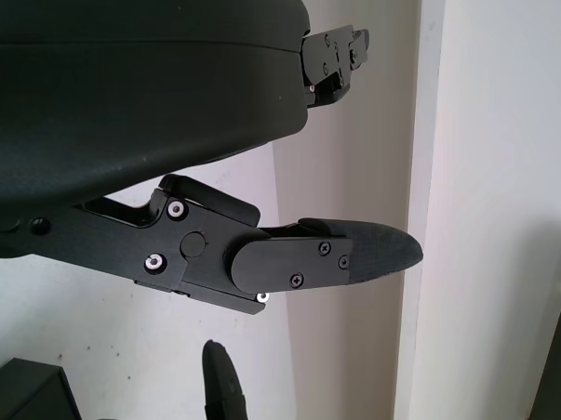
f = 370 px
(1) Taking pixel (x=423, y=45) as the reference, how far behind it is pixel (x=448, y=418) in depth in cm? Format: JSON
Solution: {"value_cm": 23.3}
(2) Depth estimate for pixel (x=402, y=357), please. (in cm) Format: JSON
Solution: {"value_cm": 58.0}
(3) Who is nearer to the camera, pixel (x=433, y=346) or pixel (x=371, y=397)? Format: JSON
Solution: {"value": "pixel (x=433, y=346)"}
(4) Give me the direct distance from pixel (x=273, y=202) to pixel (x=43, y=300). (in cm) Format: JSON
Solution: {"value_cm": 40.3}
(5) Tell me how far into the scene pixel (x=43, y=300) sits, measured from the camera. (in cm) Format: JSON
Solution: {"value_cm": 22.0}
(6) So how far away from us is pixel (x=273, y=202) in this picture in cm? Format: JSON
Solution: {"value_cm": 59.4}
